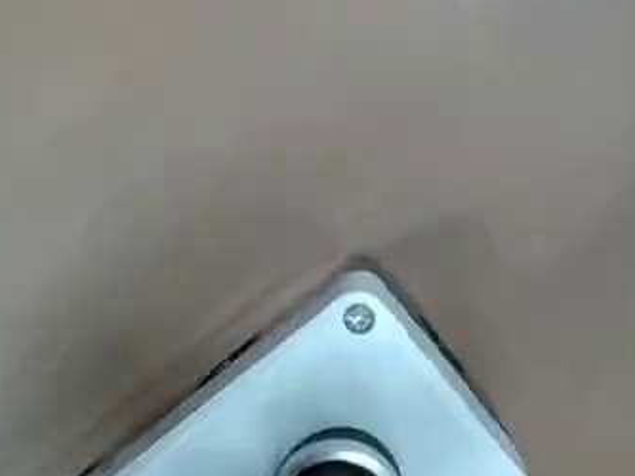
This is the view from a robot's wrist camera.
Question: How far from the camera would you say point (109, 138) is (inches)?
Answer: 9.3 inches

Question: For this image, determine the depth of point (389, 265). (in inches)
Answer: 9.1 inches

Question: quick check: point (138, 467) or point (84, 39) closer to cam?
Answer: Point (138, 467)

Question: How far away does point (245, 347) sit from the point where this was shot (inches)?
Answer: 9.3 inches

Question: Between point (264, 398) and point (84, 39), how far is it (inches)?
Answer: 5.1 inches

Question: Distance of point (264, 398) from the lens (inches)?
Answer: 6.6 inches

